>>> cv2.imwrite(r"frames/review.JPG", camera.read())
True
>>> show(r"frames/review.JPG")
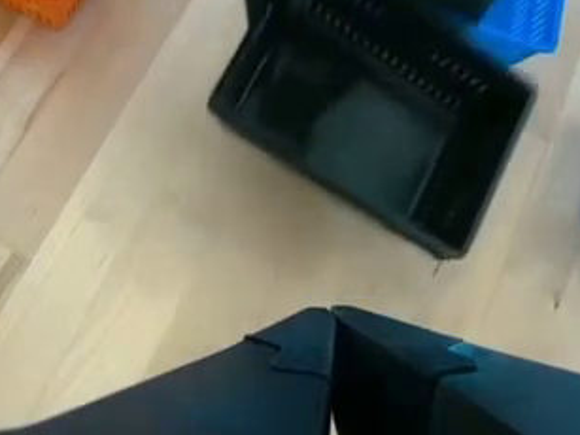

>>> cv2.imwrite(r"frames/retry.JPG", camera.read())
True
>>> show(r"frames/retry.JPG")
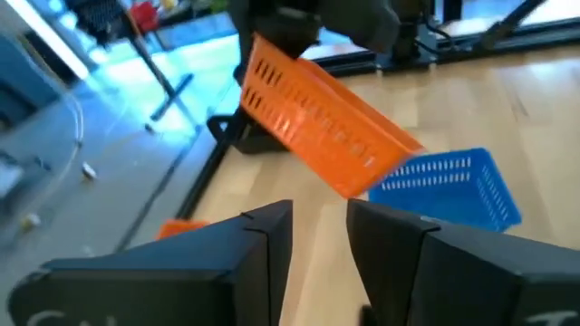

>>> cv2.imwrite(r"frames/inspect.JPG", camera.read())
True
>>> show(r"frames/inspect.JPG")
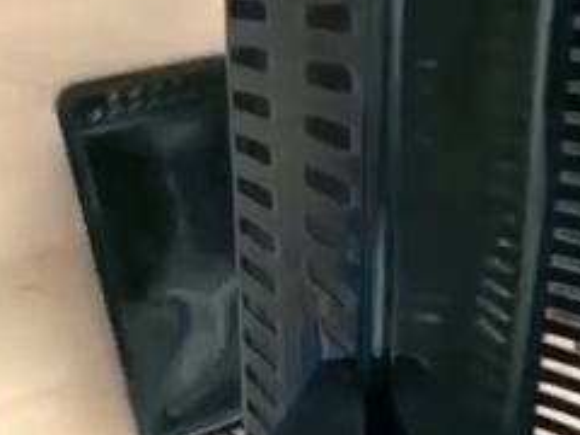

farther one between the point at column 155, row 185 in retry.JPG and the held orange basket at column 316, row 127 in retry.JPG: The point at column 155, row 185 in retry.JPG.
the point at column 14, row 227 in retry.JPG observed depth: 188 cm.
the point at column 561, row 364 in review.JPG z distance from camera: 44 cm.
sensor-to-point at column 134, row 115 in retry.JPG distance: 271 cm.
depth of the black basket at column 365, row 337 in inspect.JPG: 10 cm.
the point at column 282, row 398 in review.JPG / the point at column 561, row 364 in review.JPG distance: 44 cm.
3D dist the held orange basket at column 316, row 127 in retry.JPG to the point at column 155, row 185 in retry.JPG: 180 cm.
